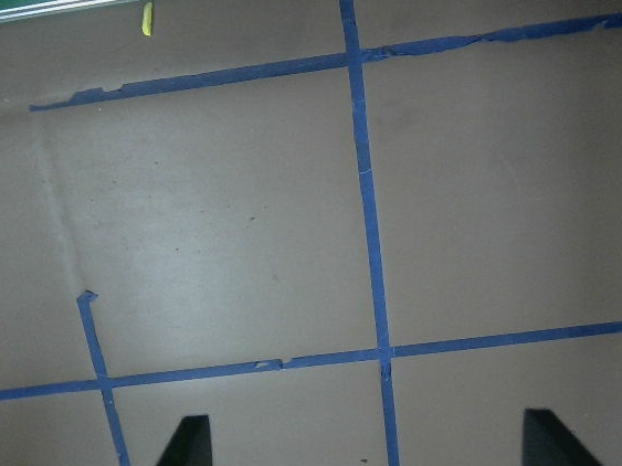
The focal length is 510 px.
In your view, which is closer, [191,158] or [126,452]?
[191,158]

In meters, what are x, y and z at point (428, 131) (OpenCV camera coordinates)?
(0.090, -0.078, 0.390)

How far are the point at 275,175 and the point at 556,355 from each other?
28.1 cm

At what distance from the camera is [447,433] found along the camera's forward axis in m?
0.450

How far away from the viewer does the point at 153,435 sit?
464mm

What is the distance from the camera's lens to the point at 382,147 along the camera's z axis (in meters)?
0.395

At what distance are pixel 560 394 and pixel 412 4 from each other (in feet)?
1.133

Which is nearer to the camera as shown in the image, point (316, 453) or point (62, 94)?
point (62, 94)

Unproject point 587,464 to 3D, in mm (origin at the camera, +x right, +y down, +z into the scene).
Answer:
(62, 52, 112)

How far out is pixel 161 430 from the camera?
0.462m

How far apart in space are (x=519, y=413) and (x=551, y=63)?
0.962 ft

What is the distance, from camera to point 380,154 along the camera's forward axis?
396 millimetres

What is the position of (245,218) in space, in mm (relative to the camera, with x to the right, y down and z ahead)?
(-52, -12, 413)

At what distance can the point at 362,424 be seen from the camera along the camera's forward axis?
452mm

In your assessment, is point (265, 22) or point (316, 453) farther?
point (316, 453)

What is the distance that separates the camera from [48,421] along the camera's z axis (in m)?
0.465

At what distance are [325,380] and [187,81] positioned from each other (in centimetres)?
27.1

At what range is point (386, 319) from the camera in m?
0.428

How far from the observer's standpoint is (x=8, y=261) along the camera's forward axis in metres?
0.430

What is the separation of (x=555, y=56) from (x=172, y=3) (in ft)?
0.931

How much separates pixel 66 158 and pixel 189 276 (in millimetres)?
133
